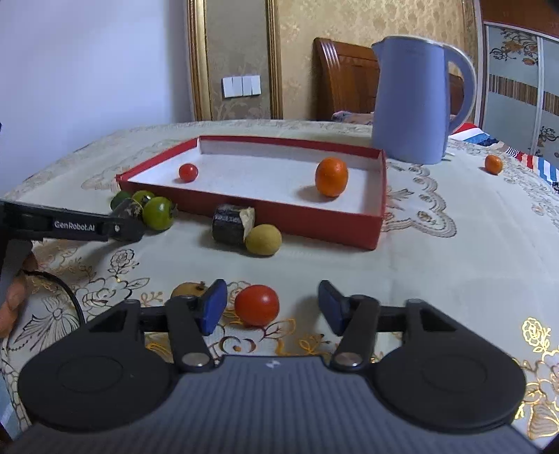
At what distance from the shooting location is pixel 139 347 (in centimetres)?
5.6

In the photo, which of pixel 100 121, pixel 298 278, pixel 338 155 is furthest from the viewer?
pixel 100 121

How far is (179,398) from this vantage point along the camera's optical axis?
0.139ft

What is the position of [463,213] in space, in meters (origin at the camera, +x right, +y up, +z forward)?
(0.236, 0.009, 0.257)

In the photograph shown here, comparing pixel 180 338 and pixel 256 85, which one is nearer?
pixel 180 338

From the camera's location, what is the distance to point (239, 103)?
1073 millimetres

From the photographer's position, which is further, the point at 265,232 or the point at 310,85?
the point at 310,85

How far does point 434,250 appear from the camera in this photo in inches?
8.09

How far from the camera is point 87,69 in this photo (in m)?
0.737

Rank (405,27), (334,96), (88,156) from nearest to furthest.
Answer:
(88,156)
(334,96)
(405,27)

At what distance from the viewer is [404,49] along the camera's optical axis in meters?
0.332

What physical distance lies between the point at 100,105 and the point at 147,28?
1.287 ft

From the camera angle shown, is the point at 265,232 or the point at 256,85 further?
the point at 256,85

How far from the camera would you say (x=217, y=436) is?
3.4cm

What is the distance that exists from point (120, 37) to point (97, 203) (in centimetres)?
95.0

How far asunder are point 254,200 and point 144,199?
0.128 meters

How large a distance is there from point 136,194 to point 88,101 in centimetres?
94.8

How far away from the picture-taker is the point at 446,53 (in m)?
0.313

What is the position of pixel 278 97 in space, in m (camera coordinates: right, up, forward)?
(0.034, 0.583, 1.136)

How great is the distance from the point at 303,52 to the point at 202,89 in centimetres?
57.1

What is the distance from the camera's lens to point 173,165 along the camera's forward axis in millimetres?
399

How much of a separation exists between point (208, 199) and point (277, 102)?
104.4 centimetres

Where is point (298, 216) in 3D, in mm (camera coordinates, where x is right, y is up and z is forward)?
(23, 4, 222)
